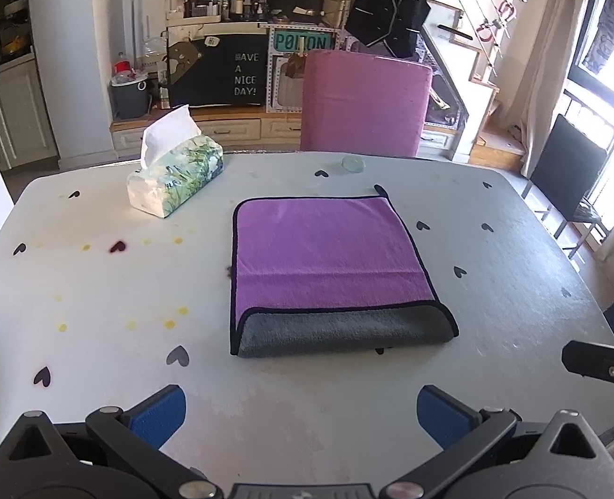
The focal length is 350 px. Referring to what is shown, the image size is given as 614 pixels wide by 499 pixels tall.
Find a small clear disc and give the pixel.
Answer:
(353, 162)

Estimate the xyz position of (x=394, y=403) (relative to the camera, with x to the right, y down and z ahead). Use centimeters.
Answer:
(10.3, 17.5, 36.8)

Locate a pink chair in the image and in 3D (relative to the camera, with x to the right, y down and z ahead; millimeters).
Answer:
(363, 99), at (321, -867, 1868)

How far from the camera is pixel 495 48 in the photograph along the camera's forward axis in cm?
188.8

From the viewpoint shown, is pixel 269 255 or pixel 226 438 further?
pixel 269 255

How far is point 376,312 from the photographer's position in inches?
17.82

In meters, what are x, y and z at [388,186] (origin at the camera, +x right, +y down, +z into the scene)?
(0.164, -0.130, 0.695)

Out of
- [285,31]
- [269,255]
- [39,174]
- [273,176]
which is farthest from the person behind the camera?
[39,174]

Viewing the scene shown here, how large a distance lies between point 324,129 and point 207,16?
100.5 centimetres

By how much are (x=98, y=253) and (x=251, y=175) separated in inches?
12.66

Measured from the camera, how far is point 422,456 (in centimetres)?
32.3

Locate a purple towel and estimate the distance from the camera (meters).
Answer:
(326,250), 0.531 meters

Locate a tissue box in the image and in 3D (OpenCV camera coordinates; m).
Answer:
[175,178], at (-0.213, -0.122, 0.543)

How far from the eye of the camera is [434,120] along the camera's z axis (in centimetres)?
231.2

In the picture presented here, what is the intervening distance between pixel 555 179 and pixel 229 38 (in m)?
1.979

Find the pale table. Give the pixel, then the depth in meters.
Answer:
(91,293), 0.430 meters

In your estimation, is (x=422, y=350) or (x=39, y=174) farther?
(x=39, y=174)

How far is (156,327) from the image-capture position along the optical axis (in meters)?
0.407

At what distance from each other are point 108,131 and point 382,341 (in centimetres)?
223.4

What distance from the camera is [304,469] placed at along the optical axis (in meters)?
0.304

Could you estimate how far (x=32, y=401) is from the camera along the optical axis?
0.990 ft

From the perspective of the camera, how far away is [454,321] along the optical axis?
16.97 inches
